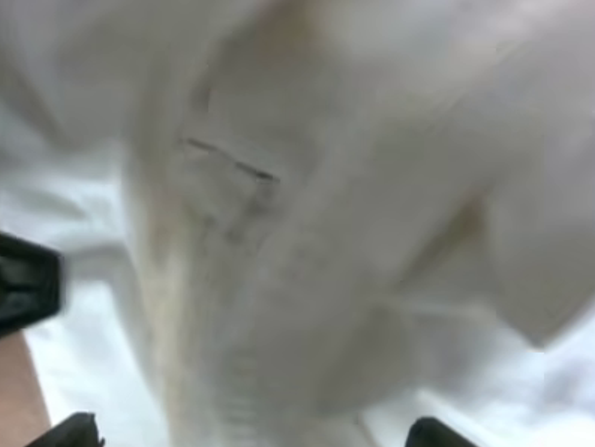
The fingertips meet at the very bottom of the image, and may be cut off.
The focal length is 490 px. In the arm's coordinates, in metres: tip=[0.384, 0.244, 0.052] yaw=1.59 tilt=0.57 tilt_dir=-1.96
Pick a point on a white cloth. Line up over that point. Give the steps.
White cloth: at (378, 194)
Going straight down, the gripper lands at: (350, 344)
Error right in the image ≈ 0.006 m
Error up in the image ≈ 0.044 m
Image right, in the arm's axes = (cos(yaw), sin(yaw)) = (cos(1.59), sin(1.59)) = (-0.019, 1.000)
Image up, in the arm's axes = (-sin(yaw), cos(yaw)) = (-1.000, -0.019)
Move = error right × image right + error up × image up = 0.006 × (-0.019, 1.000) + 0.044 × (-1.000, -0.019) = (-0.044, 0.005) m
New position = tip + move = (0.384, 0.244) + (-0.044, 0.005) = (0.340, 0.249) m
Distance to move = √((-0.044)² + 0.005²) = 0.044 m
Lined up before the move (within 0.02 m)? 0.044 ≥ 0.02, so no
